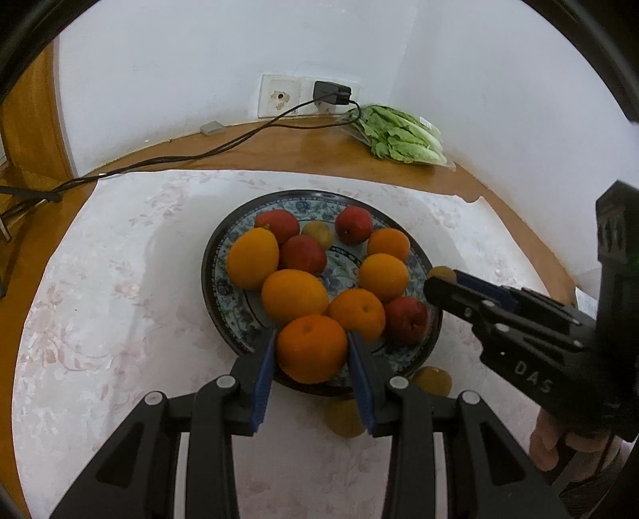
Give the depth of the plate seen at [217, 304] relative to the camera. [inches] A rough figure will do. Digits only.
5
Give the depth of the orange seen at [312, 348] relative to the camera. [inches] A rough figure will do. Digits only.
4
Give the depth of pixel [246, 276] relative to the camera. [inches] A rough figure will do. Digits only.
5
